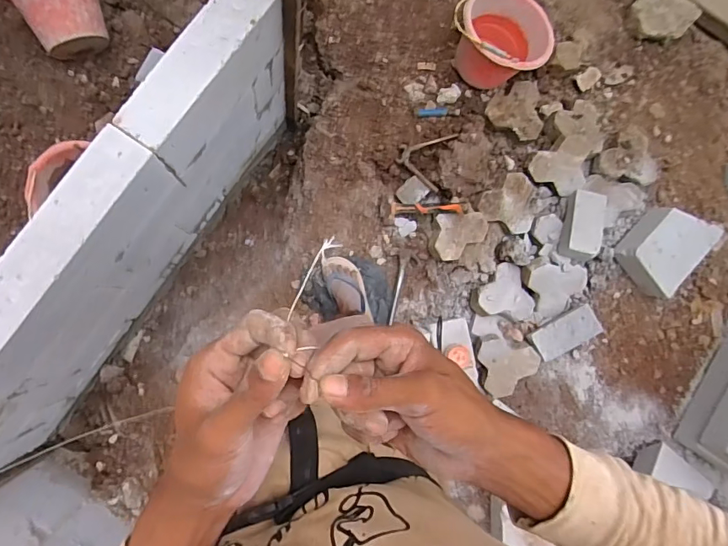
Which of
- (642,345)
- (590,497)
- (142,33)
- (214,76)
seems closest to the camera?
(590,497)

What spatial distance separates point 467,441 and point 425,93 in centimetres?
143.0

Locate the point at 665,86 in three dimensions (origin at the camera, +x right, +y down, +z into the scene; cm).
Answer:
(105.7, -65.5, 165.1)

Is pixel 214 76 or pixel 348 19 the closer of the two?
pixel 214 76

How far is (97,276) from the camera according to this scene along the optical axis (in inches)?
40.30

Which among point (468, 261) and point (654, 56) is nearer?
point (468, 261)

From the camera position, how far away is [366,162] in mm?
1519

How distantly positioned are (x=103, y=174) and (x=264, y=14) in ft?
1.496

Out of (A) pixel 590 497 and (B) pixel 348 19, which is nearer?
(A) pixel 590 497

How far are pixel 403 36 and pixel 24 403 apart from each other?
4.943 ft

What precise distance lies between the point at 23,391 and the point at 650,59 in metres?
2.152

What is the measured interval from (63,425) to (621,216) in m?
1.875

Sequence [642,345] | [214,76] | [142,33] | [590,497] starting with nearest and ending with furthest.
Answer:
[590,497], [214,76], [642,345], [142,33]

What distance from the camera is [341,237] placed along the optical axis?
150.3cm

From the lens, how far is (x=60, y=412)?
4.544 ft

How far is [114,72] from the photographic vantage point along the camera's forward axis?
1.601m

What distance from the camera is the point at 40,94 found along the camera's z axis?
1532 millimetres

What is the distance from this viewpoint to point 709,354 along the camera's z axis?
1496mm

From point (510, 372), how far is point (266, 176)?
3.433ft

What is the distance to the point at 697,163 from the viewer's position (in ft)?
5.183

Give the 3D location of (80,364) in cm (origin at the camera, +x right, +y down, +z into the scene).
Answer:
(-76.0, 24.5, 126.1)

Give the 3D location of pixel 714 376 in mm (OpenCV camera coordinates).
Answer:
(1081, 319, 1453)

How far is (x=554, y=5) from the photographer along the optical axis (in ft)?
5.872
